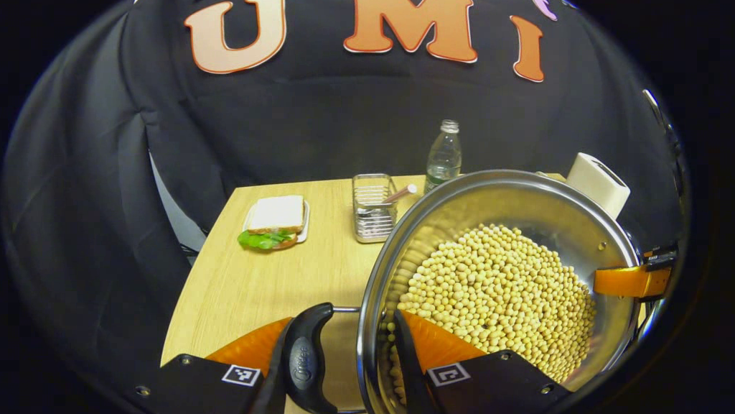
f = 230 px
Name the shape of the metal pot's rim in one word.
Round
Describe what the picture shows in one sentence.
A gripper with orange fingers holds the black handle of a metal pot full of pale round beans, near a table with a sandwich, a clear container and a bottle, in front of a black curtain with orange letters.
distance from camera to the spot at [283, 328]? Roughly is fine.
0.11 metres
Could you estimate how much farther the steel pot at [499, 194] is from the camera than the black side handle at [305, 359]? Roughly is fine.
0.10 metres
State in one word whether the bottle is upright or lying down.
Upright
